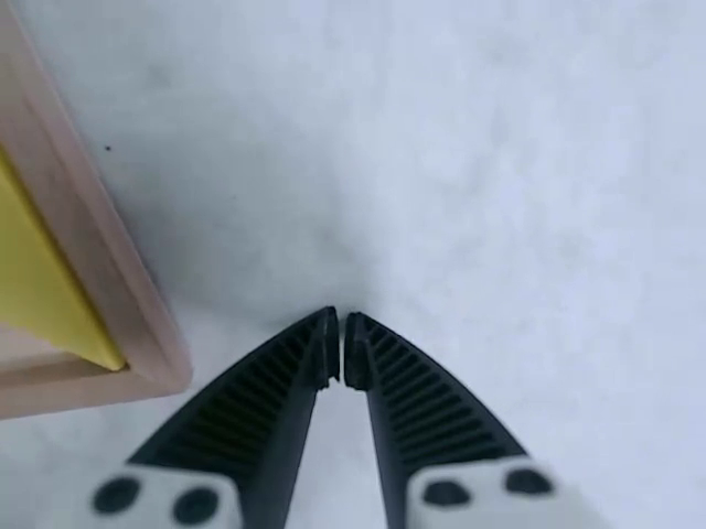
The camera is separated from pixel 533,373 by 12.6 cm.
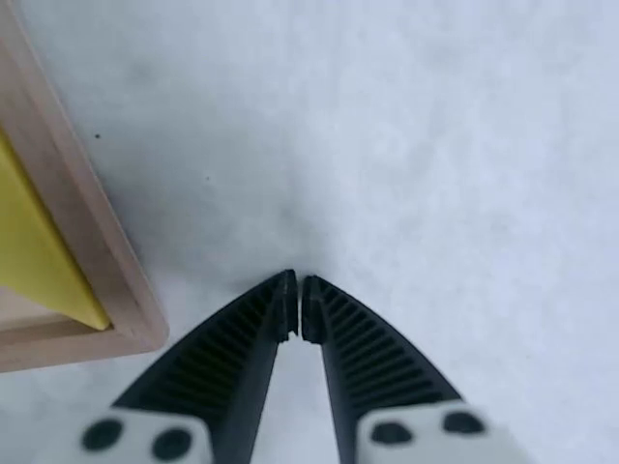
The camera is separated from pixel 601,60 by 10.2 cm.
